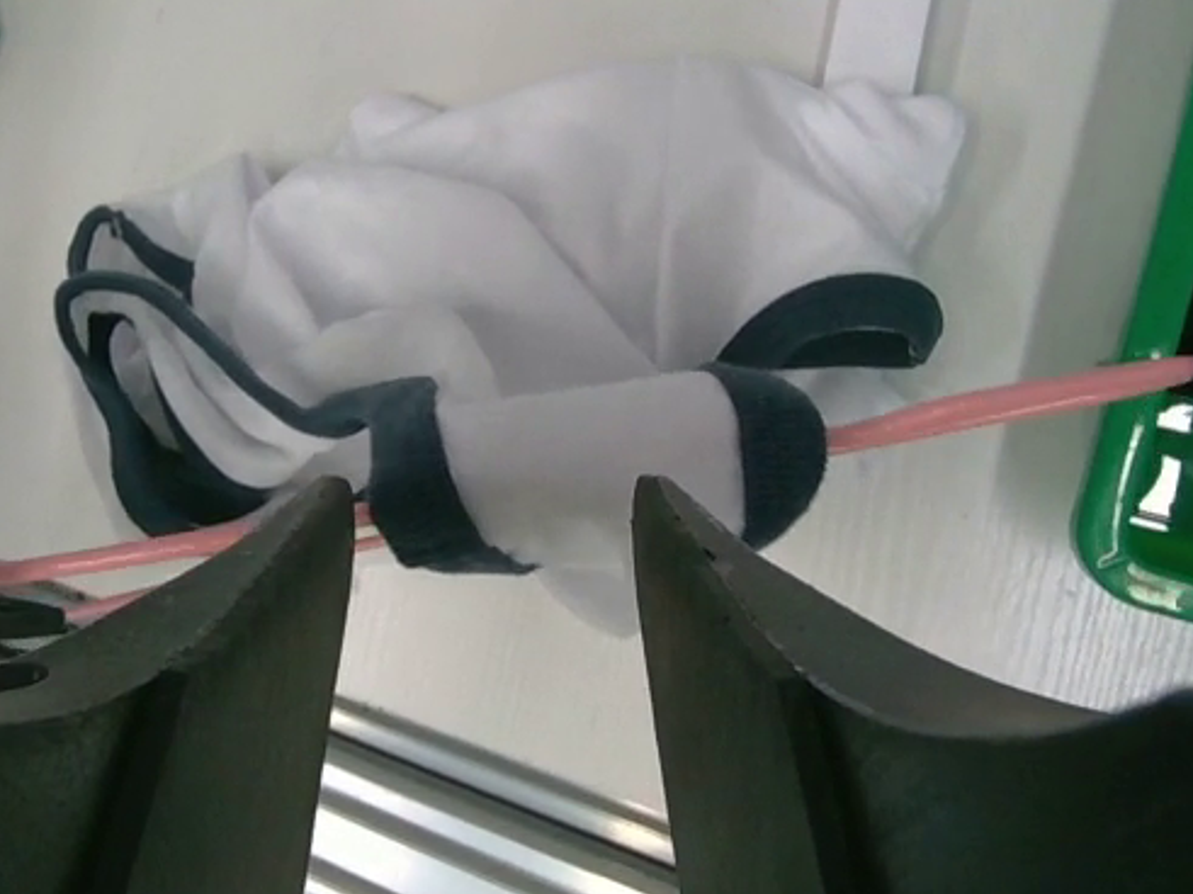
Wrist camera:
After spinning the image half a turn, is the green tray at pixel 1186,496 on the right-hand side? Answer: no
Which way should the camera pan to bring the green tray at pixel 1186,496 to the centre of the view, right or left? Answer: right
